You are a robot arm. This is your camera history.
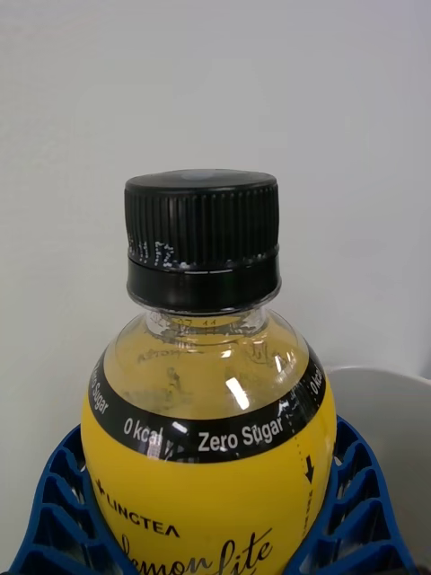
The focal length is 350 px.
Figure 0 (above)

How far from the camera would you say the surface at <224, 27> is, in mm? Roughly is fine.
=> about 221 millimeters
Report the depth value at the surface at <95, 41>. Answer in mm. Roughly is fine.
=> about 182 millimeters
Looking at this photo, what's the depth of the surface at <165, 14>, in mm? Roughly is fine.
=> about 199 millimeters
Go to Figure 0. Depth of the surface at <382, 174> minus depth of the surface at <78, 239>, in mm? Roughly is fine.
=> about 154 millimeters
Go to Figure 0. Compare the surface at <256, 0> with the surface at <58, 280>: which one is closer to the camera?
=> the surface at <58, 280>
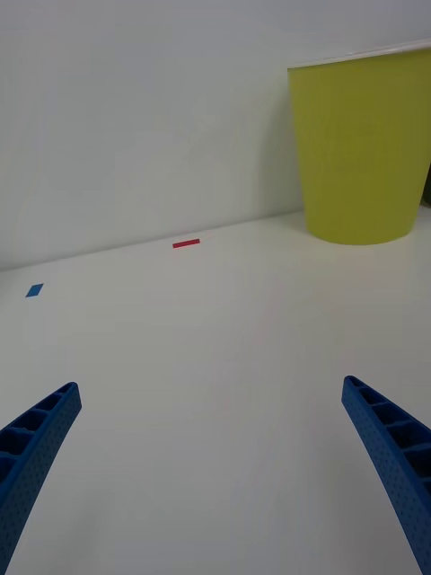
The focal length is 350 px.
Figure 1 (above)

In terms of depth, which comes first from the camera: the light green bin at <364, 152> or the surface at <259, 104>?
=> the light green bin at <364, 152>
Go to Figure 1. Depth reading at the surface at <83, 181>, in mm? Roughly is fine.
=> about 553 millimeters
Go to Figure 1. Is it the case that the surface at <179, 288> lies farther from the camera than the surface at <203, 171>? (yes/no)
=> no
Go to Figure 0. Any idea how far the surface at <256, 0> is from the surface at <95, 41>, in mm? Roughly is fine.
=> about 118 millimeters
